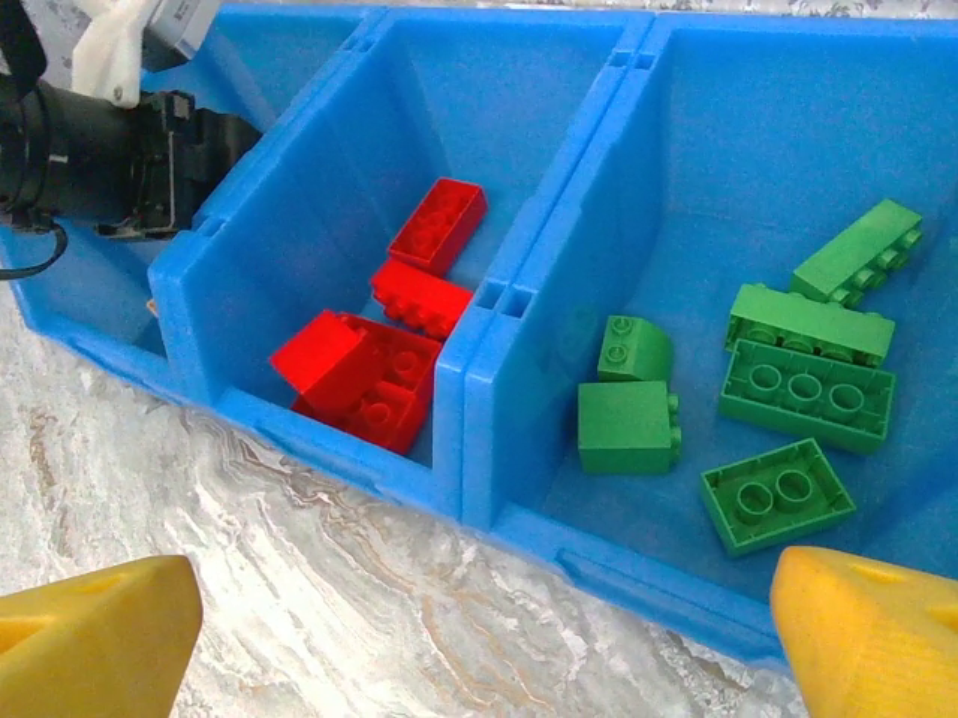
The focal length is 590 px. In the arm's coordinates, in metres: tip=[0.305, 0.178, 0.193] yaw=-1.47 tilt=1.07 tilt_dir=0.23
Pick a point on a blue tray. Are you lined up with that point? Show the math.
Blue tray: pixel (663, 160)
Where the gripper would land, going straight down: (588, 690)
Error right in the picture ≈ 0.073 m
Error up in the picture ≈ 0.236 m
Picture right, in the arm's axes = (cos(yaw), sin(yaw)) = (cos(-1.47), sin(-1.47)) = (0.101, -0.995)
Picture up, in the arm's axes = (-sin(yaw), cos(yaw)) = (0.995, 0.101)
Move = error right × picture right + error up × picture up = 0.073 × (0.101, -0.995) + 0.236 × (0.995, 0.101) = (0.242, -0.049) m
New position = tip + move = (0.305, 0.178) + (0.242, -0.049) = (0.547, 0.129) m
Length of the move = √(0.242² + (-0.049)²) = 0.247 m
Lined up (within 0.02 m)? 0.247 ≥ 0.02, so no
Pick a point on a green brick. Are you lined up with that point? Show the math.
Green brick: pixel (776, 497)
Where the gripper would land, going straight down: (588, 690)
Error right in the picture ≈ 0.086 m
Error up in the picture ≈ 0.063 m
Picture right, in the arm's axes = (cos(yaw), sin(yaw)) = (cos(-1.47), sin(-1.47)) = (0.101, -0.995)
Picture up, in the arm's axes = (-sin(yaw), cos(yaw)) = (0.995, 0.101)
Move = error right × picture right + error up × picture up = 0.086 × (0.101, -0.995) + 0.063 × (0.995, 0.101) = (0.071, -0.079) m
New position = tip + move = (0.305, 0.178) + (0.071, -0.079) = (0.376, 0.099) m
Length of the move = √(0.071² + (-0.079)²) = 0.106 m
Lined up (within 0.02 m)? 0.106 ≥ 0.02, so no
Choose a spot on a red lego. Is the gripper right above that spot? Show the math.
Red lego: pixel (451, 213)
Where the gripper would land, going straight down: (588, 690)
Error right in the picture ≈ -0.051 m
Error up in the picture ≈ 0.260 m
Picture right, in the arm's axes = (cos(yaw), sin(yaw)) = (cos(-1.47), sin(-1.47)) = (0.101, -0.995)
Picture up, in the arm's axes = (-sin(yaw), cos(yaw)) = (0.995, 0.101)
Move = error right × picture right + error up × picture up = -0.051 × (0.101, -0.995) + 0.260 × (0.995, 0.101) = (0.254, 0.077) m
New position = tip + move = (0.305, 0.178) + (0.254, 0.077) = (0.559, 0.255) m
Length of the move = √(0.254² + 0.077²) = 0.265 m
Lined up (within 0.02 m)? 0.265 ≥ 0.02, so no
